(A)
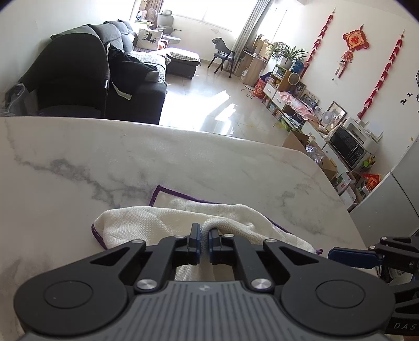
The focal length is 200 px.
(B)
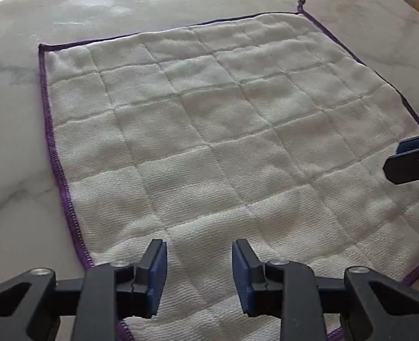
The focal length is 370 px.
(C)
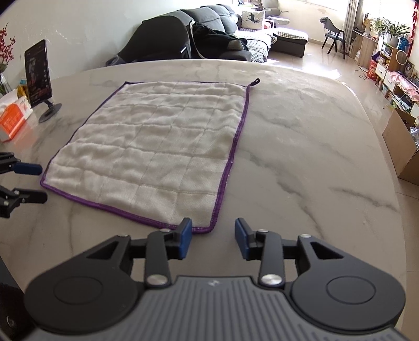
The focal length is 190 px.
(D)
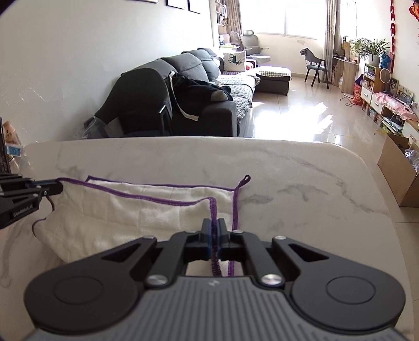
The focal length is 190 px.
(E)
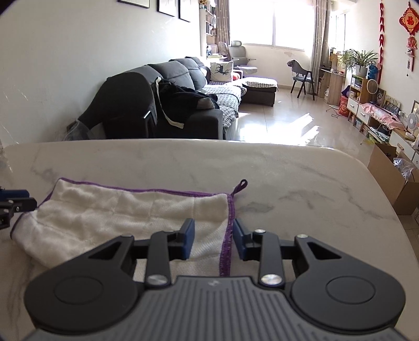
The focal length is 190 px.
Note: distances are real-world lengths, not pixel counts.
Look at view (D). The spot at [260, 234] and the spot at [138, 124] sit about 116.1cm from each other.
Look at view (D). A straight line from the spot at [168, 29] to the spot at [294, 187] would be 222.3cm long.
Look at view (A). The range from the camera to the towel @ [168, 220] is 20.4cm.
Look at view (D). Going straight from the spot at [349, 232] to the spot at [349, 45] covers 494.6cm.
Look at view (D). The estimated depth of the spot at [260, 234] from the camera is 21.4cm.
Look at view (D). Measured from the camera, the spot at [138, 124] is 115.6cm away.
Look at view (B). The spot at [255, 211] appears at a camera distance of 20.9cm.
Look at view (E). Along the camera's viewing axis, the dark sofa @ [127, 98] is 93.4cm out.
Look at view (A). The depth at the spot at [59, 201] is 19.6cm.
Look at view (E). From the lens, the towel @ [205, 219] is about 20.1cm away.
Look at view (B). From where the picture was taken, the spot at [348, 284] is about 9.0cm away.
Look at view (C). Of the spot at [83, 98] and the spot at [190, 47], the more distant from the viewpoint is the spot at [190, 47].
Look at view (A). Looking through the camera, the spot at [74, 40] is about 58.9cm away.
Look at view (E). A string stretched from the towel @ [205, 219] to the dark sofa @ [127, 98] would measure 99.2cm.
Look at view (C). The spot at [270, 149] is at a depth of 23.1cm.
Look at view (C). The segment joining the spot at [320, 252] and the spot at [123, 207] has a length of 18.3cm.
